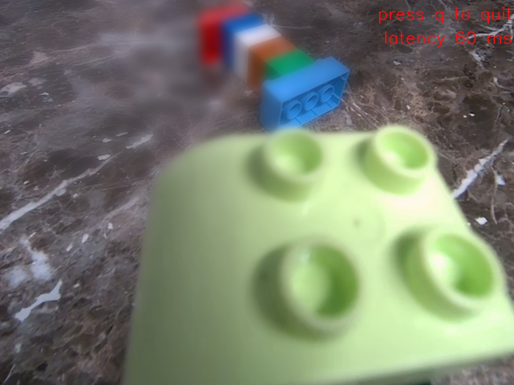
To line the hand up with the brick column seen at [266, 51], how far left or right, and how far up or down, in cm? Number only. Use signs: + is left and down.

[+0.9, -4.9]

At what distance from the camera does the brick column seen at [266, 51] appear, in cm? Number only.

21.9

